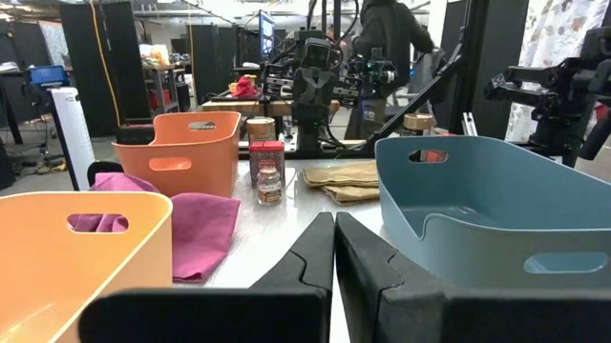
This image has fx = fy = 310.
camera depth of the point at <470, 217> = 46 centimeters
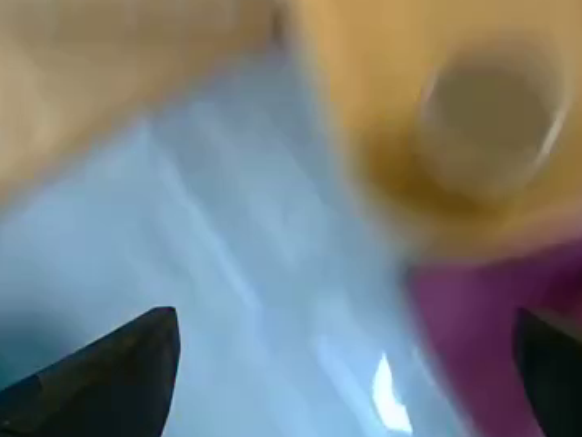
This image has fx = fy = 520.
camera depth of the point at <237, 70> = 35 centimeters
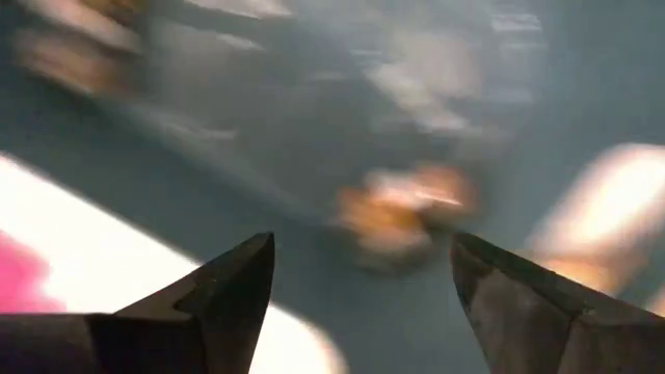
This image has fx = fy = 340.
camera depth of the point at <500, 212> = 19 centimeters
